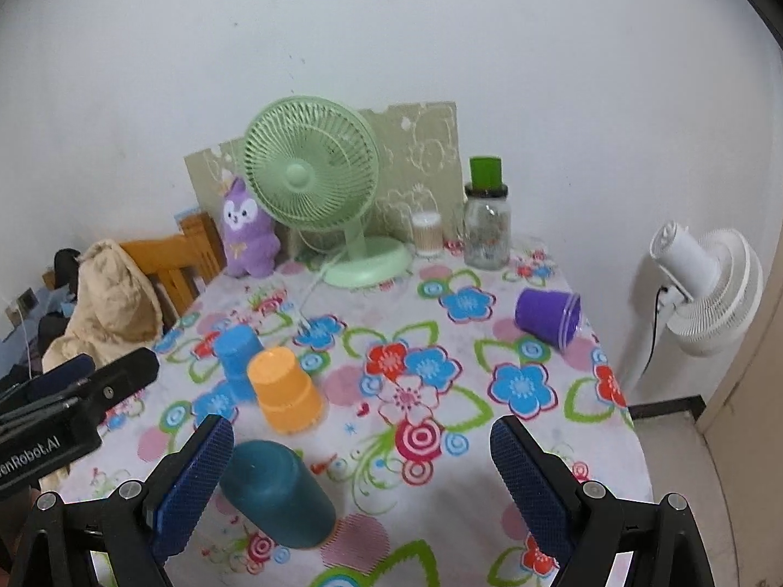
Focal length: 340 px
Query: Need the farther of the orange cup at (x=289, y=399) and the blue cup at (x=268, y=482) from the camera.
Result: The orange cup
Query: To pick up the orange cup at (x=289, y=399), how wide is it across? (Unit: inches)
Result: ~2.4 inches
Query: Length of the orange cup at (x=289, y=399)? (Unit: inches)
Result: ~3.6 inches
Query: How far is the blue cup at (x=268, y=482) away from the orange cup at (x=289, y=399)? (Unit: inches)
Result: ~5.4 inches
